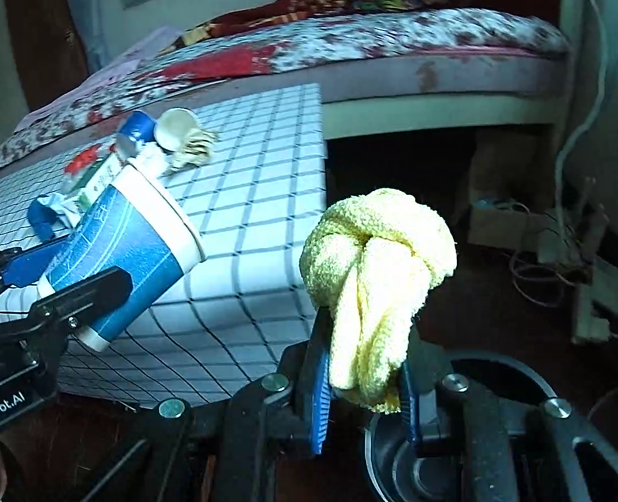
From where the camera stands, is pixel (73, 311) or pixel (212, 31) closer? pixel (73, 311)
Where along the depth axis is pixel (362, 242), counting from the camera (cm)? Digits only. 12.4
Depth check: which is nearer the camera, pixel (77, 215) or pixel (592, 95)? pixel (77, 215)
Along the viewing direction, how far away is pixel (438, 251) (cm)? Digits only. 11.8
